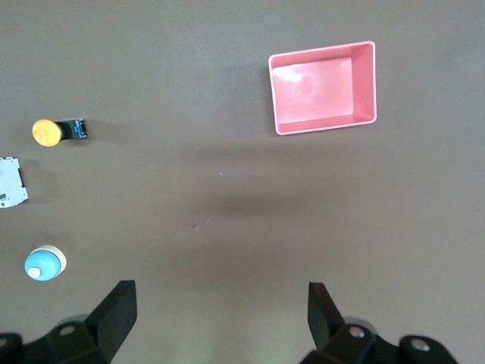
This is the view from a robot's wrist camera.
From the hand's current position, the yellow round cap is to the left.
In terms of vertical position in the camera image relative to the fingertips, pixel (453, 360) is further down.
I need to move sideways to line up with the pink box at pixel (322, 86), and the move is 139 millimeters right.
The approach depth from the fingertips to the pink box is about 328 millimeters.
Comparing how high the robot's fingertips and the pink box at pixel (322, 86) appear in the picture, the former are lower.
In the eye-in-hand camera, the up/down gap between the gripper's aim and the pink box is 178 millimeters up.
